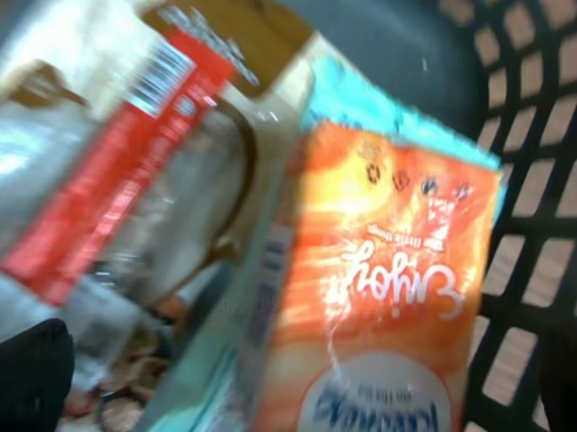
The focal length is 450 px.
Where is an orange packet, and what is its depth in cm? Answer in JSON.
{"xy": [390, 212], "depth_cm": 10.4}
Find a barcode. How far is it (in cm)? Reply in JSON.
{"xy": [171, 64], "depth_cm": 20.2}
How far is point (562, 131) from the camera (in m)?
0.19
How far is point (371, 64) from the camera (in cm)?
25.3
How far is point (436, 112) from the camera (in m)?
0.26
